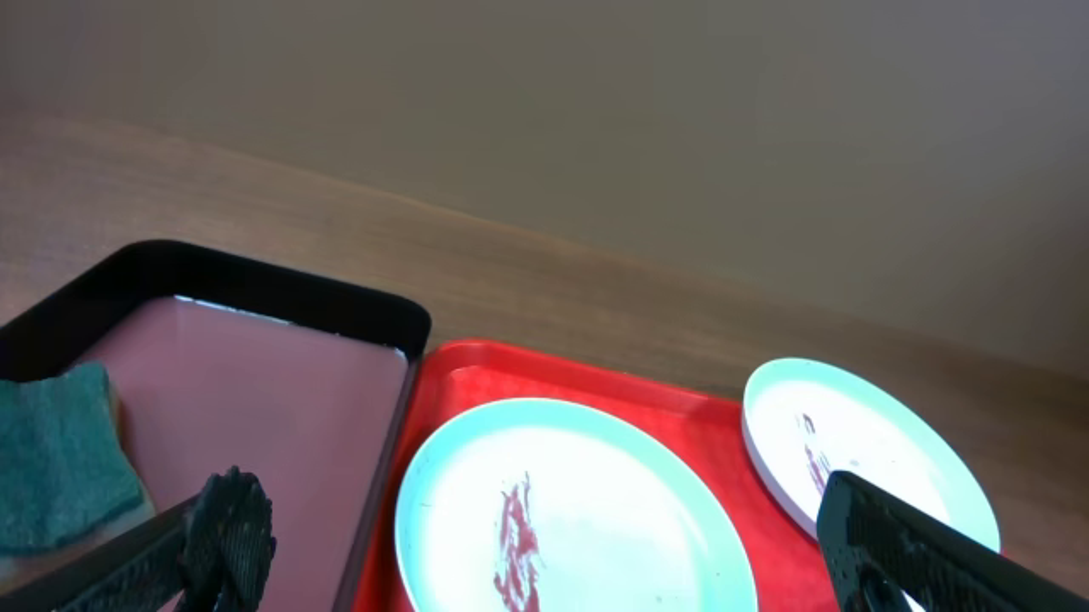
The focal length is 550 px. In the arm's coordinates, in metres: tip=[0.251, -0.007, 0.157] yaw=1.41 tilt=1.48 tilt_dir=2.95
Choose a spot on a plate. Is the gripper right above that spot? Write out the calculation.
Plate: pixel (562, 517)
Going straight down, the gripper lands: below the image
Offset right in the image ~ 0.062 m
Offset up in the image ~ 0.133 m
Image right, in the arm's axes = (cos(yaw), sin(yaw)) = (cos(1.41), sin(1.41)) = (0.160, 0.987)
Image up, in the arm's axes = (-sin(yaw), cos(yaw)) = (-0.987, 0.160)
Move = offset right * image right + offset up * image up = 0.062 * (0.160, 0.987) + 0.133 * (-0.987, 0.160) = (-0.121, 0.082) m
Goal = tip + move = (0.251, -0.007) + (-0.121, 0.082) = (0.130, 0.075) m
Distance to move = sqrt((-0.121)**2 + 0.082**2) = 0.146 m
Lined up (within 0.02 m)? 0.146 >= 0.02, so no
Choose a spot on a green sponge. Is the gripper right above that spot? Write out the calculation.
Green sponge: pixel (70, 481)
Going straight down, the gripper lands: below the image
Offset right in the image ~ -0.148 m
Offset up in the image ~ 0.081 m
Image right, in the arm's axes = (cos(yaw), sin(yaw)) = (cos(1.41), sin(1.41)) = (0.160, 0.987)
Image up, in the arm's axes = (-sin(yaw), cos(yaw)) = (-0.987, 0.160)
Move = offset right * image right + offset up * image up = -0.148 * (0.160, 0.987) + 0.081 * (-0.987, 0.160) = (-0.104, -0.133) m
Goal = tip + move = (0.251, -0.007) + (-0.104, -0.133) = (0.147, -0.140) m
Distance to move = sqrt((-0.104)**2 + (-0.133)**2) = 0.169 m
Lined up (within 0.02 m)? 0.169 >= 0.02, so no
